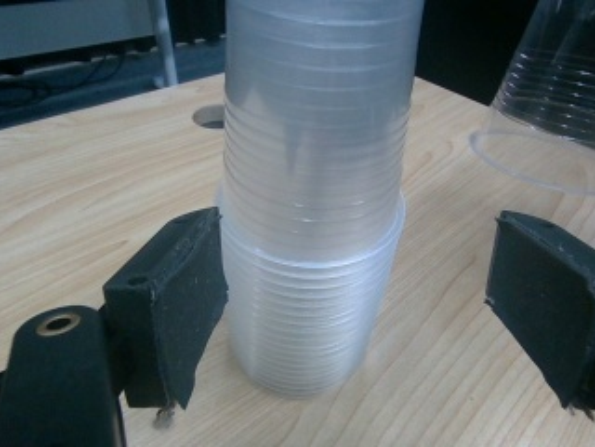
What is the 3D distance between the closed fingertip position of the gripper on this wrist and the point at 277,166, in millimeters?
32

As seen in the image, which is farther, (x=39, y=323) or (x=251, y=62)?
(x=251, y=62)

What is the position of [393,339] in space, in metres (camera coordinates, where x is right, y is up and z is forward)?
(0.051, -0.062, 0.213)

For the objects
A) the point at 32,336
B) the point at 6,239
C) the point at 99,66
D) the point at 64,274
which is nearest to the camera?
the point at 32,336

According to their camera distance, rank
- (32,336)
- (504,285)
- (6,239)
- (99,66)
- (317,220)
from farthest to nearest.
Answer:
1. (99,66)
2. (6,239)
3. (317,220)
4. (504,285)
5. (32,336)

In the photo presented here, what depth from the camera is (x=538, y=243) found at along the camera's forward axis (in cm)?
8.1

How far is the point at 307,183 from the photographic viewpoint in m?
0.116

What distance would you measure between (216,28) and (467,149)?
220.2cm

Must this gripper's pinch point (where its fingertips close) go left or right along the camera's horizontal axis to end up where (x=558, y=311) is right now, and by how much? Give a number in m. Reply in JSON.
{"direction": "right", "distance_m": 0.035}

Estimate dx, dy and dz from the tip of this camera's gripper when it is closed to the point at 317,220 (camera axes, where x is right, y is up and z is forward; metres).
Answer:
(-0.010, 0.008, 0.009)

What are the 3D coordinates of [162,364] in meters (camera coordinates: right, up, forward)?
(-0.023, -0.024, 0.069)

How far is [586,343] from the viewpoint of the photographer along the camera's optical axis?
6.8 centimetres

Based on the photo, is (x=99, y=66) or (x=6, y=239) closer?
(x=6, y=239)

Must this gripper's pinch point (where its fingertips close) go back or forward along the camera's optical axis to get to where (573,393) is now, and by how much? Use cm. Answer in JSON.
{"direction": "back", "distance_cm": 4.1}

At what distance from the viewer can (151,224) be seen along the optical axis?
0.273m

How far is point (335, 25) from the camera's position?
0.306ft

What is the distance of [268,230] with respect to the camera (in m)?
0.127

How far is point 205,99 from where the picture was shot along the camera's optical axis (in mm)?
415

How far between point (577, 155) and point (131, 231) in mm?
249

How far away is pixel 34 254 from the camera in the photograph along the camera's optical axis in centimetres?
25.0

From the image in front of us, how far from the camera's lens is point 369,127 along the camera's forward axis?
4.27 inches

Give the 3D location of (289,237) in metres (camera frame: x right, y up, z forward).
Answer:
(-0.002, -0.004, 0.126)

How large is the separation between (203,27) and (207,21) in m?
0.036

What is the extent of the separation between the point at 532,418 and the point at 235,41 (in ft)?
0.665

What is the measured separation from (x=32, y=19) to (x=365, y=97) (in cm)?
163.0

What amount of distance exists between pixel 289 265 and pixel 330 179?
0.032 m

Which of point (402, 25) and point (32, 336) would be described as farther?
point (402, 25)
